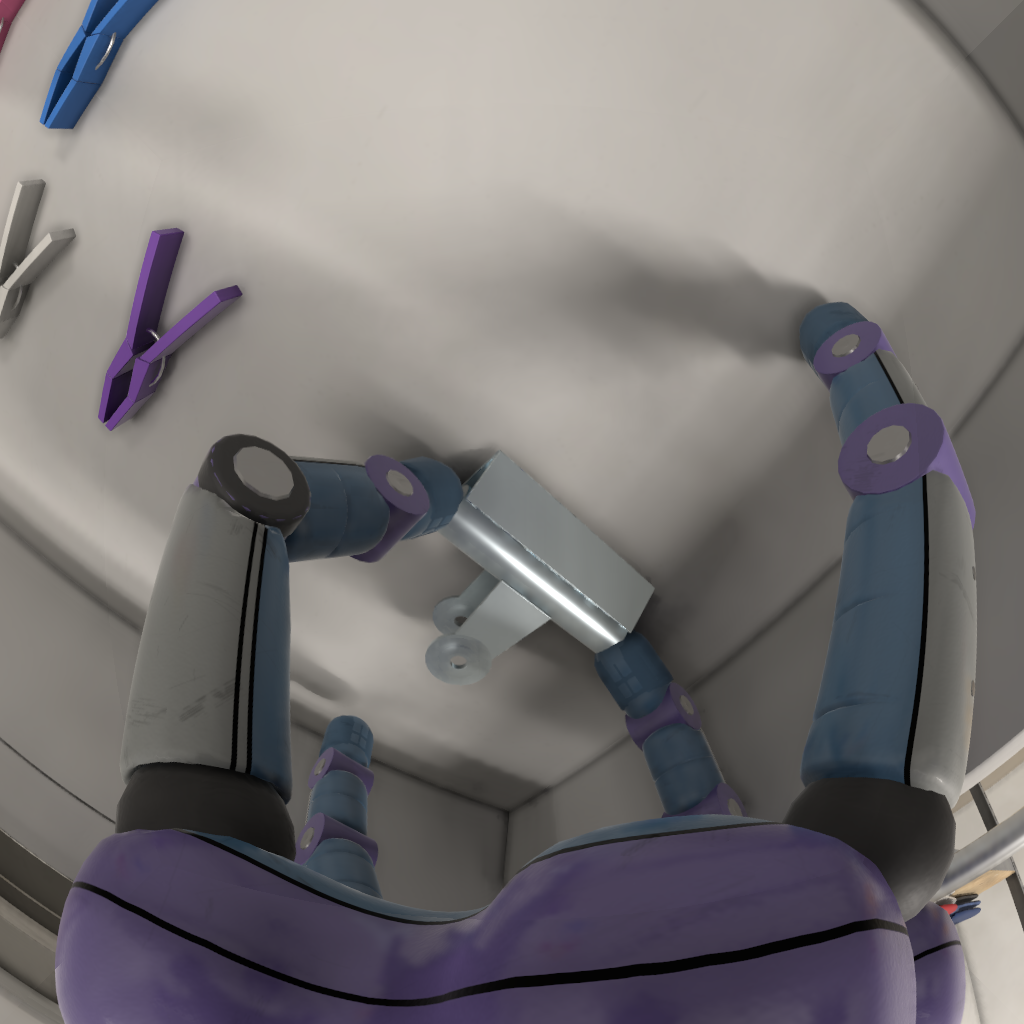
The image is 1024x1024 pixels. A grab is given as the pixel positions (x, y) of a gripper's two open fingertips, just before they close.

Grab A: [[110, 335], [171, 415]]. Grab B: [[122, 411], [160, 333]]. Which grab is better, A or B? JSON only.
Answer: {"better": "A", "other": "too_narrow"}

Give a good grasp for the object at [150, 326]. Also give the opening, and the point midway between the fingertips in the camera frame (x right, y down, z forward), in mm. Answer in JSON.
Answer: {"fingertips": [[122, 307], [194, 383]], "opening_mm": 42, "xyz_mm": [-122, -57, 142]}

